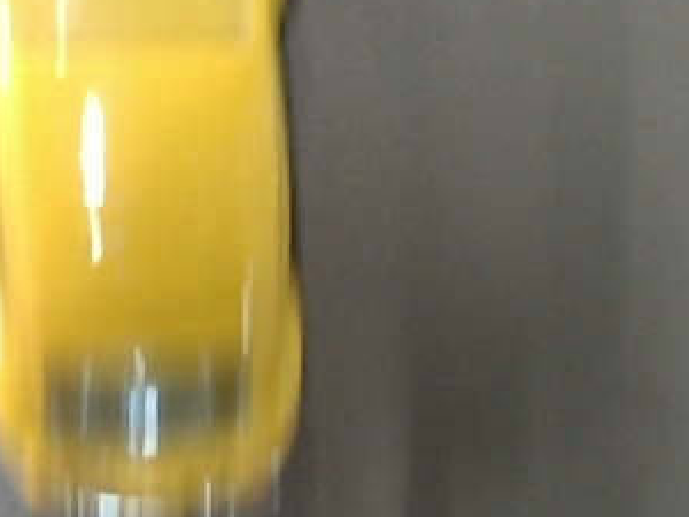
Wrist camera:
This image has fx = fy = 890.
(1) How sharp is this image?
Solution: The image is blurry, with vertical streaks that look like motion blur.
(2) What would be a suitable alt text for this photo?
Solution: A shiny yellow object that looks like a toy car sits on the left against a plain grey surface.
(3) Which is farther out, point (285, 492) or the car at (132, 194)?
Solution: point (285, 492)
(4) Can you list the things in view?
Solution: A glossy yellow car-like object and a grey surface
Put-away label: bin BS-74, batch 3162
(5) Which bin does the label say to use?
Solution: The label says to use bin BS-74.
